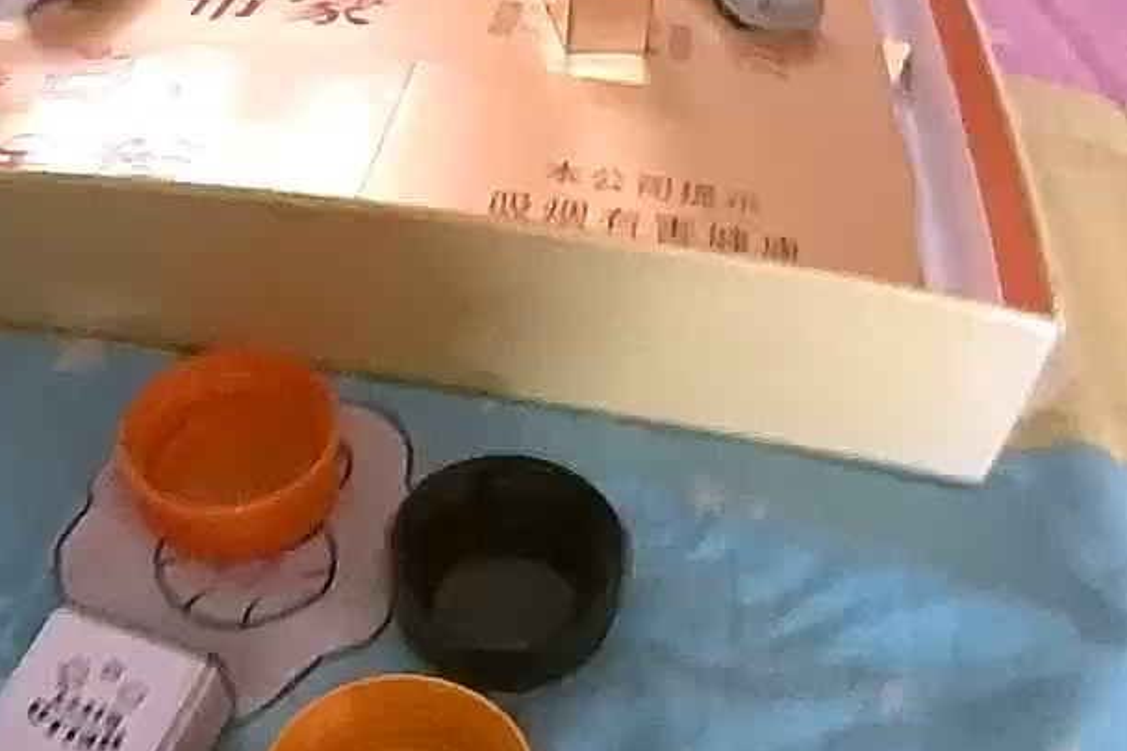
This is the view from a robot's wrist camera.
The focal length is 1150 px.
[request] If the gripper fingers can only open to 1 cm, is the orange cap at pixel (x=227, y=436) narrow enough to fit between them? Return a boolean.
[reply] false
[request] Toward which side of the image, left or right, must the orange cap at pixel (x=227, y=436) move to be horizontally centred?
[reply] right
